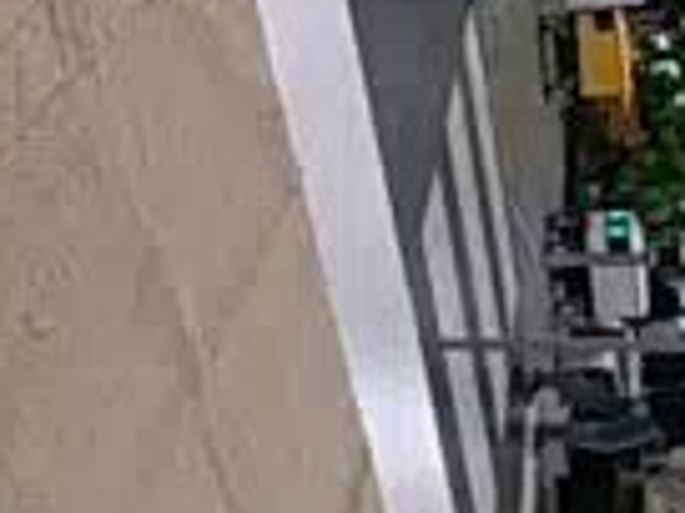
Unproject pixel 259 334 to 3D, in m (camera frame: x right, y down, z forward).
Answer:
(-0.040, 0.036, 0.515)

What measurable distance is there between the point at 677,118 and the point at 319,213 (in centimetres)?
1124.6

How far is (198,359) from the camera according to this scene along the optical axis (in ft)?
1.48

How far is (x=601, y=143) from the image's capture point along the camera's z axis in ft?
36.72

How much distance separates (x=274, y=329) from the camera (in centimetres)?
53.3

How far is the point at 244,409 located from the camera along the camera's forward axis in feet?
1.63

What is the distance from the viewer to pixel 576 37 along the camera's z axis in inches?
389.96

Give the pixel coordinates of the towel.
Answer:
(88,253)

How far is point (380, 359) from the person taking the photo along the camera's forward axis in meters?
0.74

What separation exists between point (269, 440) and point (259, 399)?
0.84 inches

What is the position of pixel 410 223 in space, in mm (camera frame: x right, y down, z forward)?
(283, -152, 4886)

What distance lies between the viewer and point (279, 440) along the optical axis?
53.5 centimetres

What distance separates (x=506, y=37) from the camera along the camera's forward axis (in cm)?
792.1
